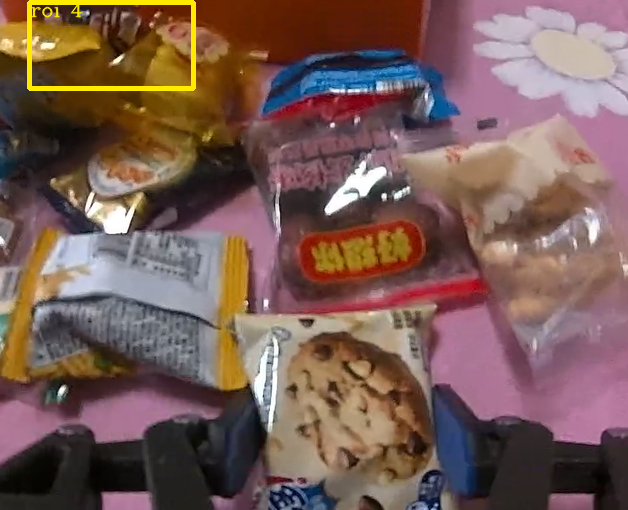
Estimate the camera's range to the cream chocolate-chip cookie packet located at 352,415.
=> I'd say 12 centimetres.
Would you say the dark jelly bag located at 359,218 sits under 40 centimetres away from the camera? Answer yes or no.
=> yes
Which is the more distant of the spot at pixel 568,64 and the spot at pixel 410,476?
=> Probably the spot at pixel 568,64.
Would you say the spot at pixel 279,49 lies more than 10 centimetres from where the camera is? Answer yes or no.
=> yes
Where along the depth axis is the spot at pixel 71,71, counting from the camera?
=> 19 centimetres.
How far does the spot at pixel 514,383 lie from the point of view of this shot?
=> Roughly 16 centimetres.
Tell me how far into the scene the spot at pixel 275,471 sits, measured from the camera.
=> Close to 12 centimetres.
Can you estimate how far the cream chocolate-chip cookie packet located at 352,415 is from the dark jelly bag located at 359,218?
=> They're about 9 centimetres apart.
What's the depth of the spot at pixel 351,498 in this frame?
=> About 11 centimetres.
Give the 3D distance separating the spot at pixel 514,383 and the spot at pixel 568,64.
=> Close to 22 centimetres.
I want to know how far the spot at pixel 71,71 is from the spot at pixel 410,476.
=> 19 centimetres
